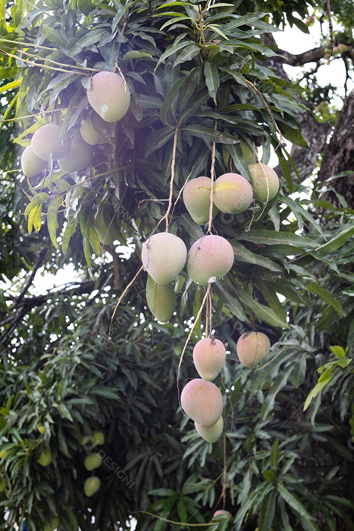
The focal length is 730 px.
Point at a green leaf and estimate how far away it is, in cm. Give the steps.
Position in the image: (209, 134)
Endpoints: (184, 127), (238, 141)
Apparent size = sqrt((238 - 184)**2 + (141 - 127)**2) = 56 px
Physical size ~ 11.8 cm
Distance from the camera = focal length * physical size / apparent size = 730 * 11.8 / 56 = 153.8 cm
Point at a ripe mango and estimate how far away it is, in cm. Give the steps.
Position in the image: (164, 256)
Endpoints: (162, 283), (165, 232)
Apparent size = sqrt((165 - 162)**2 + (283 - 232)**2) = 51 px
Physical size ~ 10.0 cm
Distance from the camera = focal length * physical size / apparent size = 730 * 10.0 / 51 = 143.1 cm
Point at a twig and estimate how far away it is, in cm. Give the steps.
Position in the image: (189, 337)
Endpoints: (181, 410), (208, 284)
Apparent size = sqrt((208 - 181)**2 + (410 - 284)**2) = 129 px
Physical size ~ 26.2 cm
Distance from the camera = focal length * physical size / apparent size = 730 * 26.2 / 129 = 148.3 cm
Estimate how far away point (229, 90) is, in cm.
162.4
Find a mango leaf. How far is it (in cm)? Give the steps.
Position in the image: (277, 238)
Endpoints: (236, 236), (317, 244)
Apparent size = sqrt((317 - 236)**2 + (244 - 236)**2) = 81 px
Physical size ~ 18.2 cm
Distance from the camera = focal length * physical size / apparent size = 730 * 18.2 / 81 = 164.0 cm
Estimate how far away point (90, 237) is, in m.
1.862
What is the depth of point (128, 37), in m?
1.606
